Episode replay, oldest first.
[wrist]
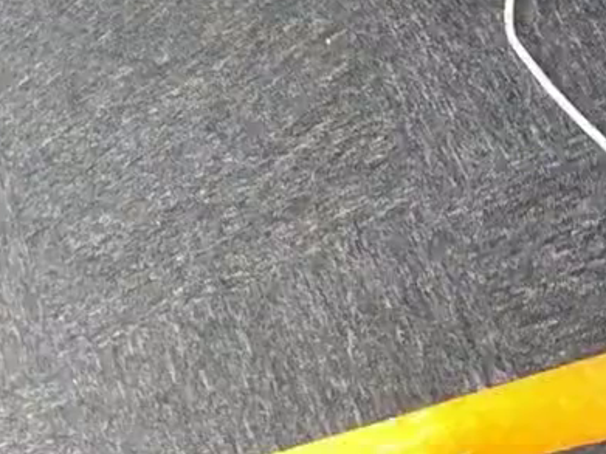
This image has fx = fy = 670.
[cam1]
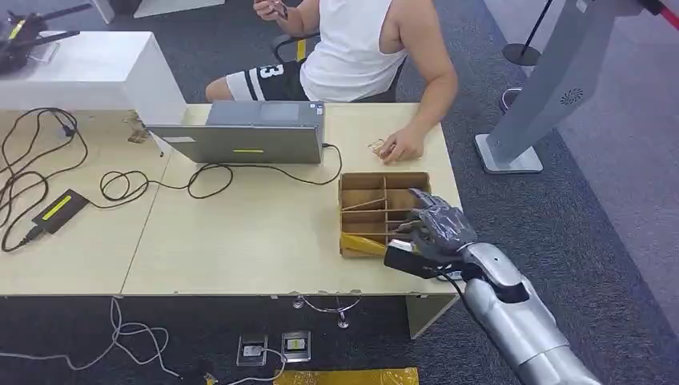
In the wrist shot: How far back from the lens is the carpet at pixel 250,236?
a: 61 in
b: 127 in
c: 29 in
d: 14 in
c

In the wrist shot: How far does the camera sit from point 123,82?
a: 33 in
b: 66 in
a

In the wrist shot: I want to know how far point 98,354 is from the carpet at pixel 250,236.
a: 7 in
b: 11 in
b

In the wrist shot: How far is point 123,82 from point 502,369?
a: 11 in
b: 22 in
b

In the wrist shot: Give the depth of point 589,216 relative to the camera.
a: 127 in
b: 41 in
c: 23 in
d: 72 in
c

